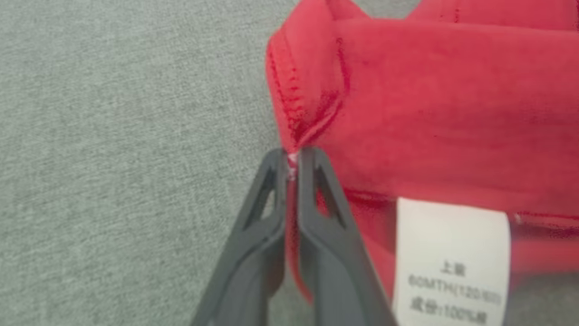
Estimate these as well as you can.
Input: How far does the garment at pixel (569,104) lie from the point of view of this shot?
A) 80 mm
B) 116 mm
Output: B)
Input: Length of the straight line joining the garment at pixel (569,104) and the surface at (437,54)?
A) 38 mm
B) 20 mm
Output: A)
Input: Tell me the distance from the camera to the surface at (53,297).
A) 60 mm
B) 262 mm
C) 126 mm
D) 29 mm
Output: C)
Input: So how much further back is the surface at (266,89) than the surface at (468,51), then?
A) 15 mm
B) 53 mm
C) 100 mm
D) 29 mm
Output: B)
